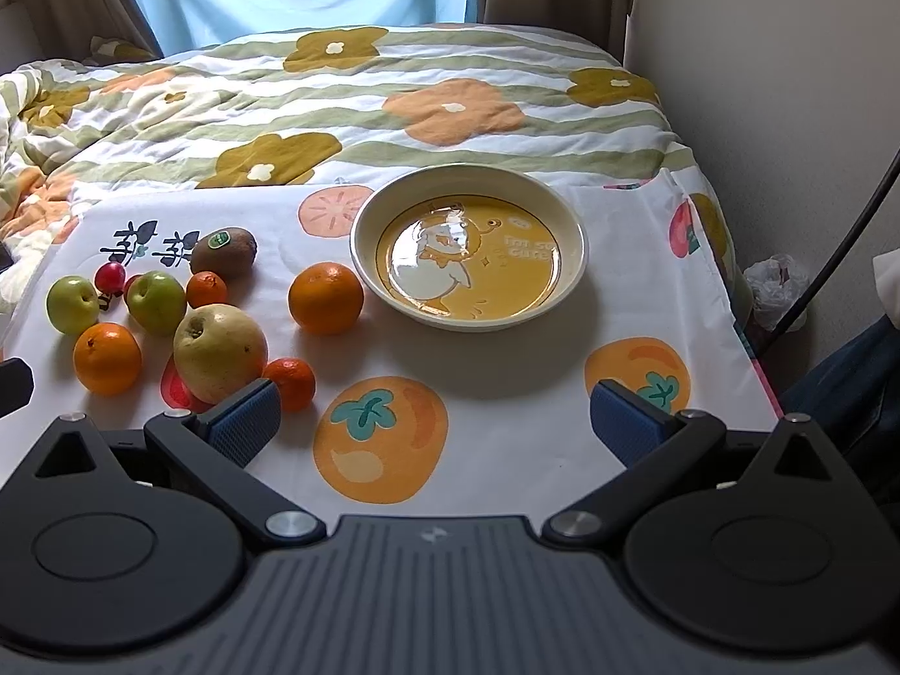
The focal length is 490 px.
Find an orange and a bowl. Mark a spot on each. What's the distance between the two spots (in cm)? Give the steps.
Orange: pixel (326, 293), depth ≈ 34.8 cm
Bowl: pixel (463, 246), depth ≈ 42.8 cm
Offset across the image ≈ 11.2 cm
Depth offset = 42.8 − 34.8 = 8.0 cm
Total distance = √(offset across the image² + depth offset²) = √(11.2² + 8.0²) = 13.8 cm
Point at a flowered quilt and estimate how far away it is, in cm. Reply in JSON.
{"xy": [344, 106], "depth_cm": 98.1}
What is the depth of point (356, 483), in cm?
29.0
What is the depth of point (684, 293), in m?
0.39
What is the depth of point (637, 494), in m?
0.06
